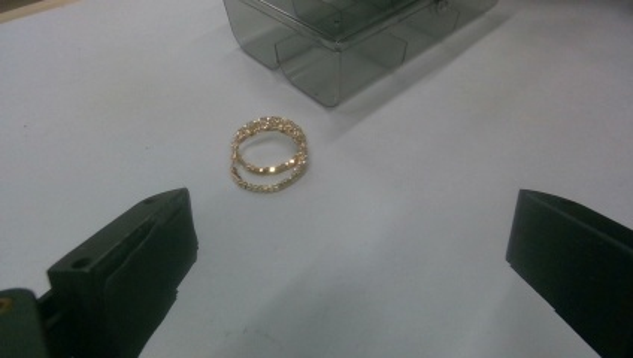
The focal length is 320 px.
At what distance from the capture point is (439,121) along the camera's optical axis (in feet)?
0.638

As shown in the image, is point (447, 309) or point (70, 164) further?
point (70, 164)

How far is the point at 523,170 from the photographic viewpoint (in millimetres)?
170

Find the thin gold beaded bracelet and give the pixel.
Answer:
(269, 154)

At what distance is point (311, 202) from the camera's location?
16.4 cm

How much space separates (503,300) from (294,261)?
8.8 cm

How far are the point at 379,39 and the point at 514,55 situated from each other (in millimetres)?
120

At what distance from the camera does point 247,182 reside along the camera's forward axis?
0.566 ft

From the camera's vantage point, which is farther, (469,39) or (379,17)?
(469,39)

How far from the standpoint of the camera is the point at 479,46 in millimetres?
242

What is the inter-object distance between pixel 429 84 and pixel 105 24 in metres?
0.288

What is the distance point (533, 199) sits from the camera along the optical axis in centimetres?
7.9

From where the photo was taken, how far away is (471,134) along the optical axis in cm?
18.7

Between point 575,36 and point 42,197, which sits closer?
point 42,197

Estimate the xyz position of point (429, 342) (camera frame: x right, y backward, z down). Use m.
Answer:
(0.043, -0.122, 0.063)

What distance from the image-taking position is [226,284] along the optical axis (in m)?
0.139

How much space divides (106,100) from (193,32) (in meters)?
0.098

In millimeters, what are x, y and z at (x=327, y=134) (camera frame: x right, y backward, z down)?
(7, -192, -26)
